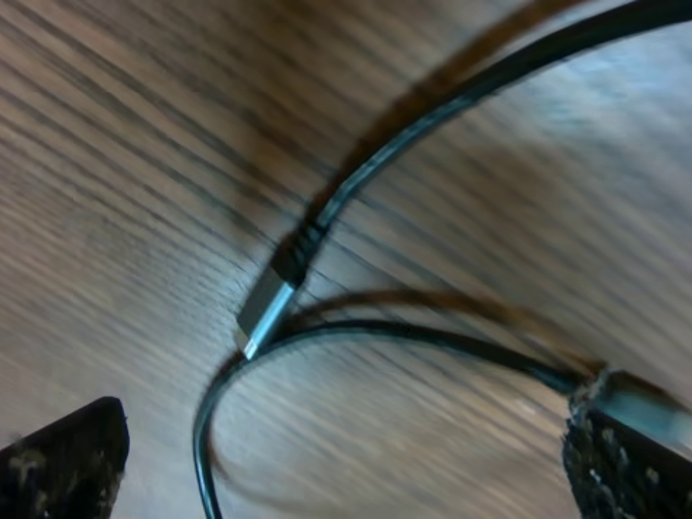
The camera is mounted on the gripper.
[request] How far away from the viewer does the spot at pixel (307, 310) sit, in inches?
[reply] about 4.8 inches
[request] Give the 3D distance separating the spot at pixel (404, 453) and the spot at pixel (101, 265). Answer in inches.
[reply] about 4.1 inches
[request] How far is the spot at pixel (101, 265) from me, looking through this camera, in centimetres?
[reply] about 12.5 centimetres
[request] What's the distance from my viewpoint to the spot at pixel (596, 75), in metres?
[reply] about 0.086 metres
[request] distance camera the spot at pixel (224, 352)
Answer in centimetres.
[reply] about 13.5 centimetres
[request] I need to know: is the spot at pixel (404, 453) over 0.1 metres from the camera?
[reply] yes
